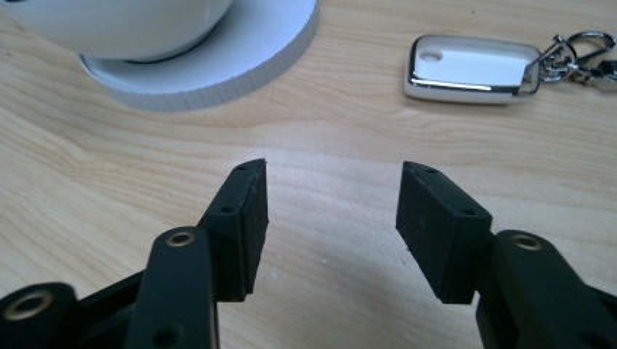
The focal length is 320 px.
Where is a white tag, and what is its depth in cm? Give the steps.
Position in the image: (463, 69)
Edges: (407, 65), (538, 76)
Size in the image = √((538 - 407)² + (76 - 65)²) = 131 px
True size ≈ 6.6 cm
Depth = focal length · true size / size in the image = 320 · 6.6 / 131 = 16.1 cm
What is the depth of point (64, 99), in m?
0.205
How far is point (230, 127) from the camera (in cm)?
17.9
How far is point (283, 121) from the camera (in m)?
0.178
